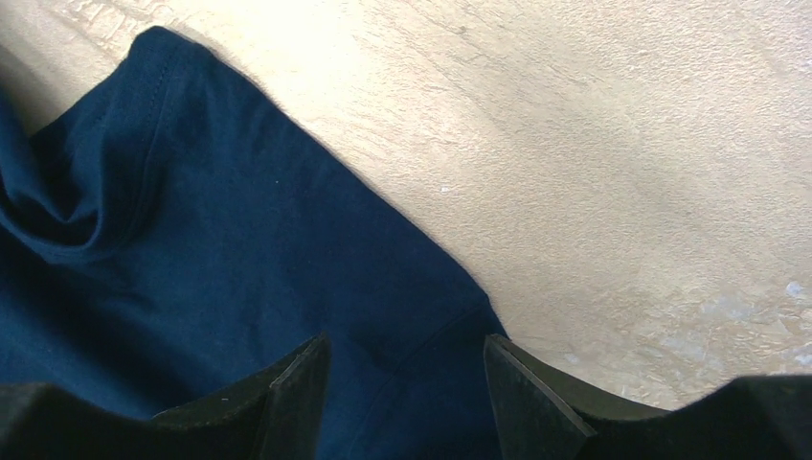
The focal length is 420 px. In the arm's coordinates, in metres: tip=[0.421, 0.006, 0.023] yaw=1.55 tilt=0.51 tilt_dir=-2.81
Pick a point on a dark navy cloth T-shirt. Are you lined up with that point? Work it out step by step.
Dark navy cloth T-shirt: at (201, 244)
Going straight down, the gripper lands at: (412, 323)
Error right in the picture: about -0.086 m
Error up in the picture: about 0.027 m
Picture right, in the arm's axes = (cos(yaw), sin(yaw)) = (cos(1.55), sin(1.55)) = (0.021, 1.000)
Picture up, in the arm's axes = (-sin(yaw), cos(yaw)) = (-1.000, 0.021)
Move = error right * picture right + error up * picture up = -0.086 * (0.021, 1.000) + 0.027 * (-1.000, 0.021) = (-0.029, -0.085) m
Goal = tip + move = (0.421, 0.006) + (-0.029, -0.085) = (0.392, -0.079) m
Length of the move = sqrt((-0.029)^2 + (-0.085)^2) = 0.090 m
Lined up (within 0.02 m)? 0.090 >= 0.02, so no
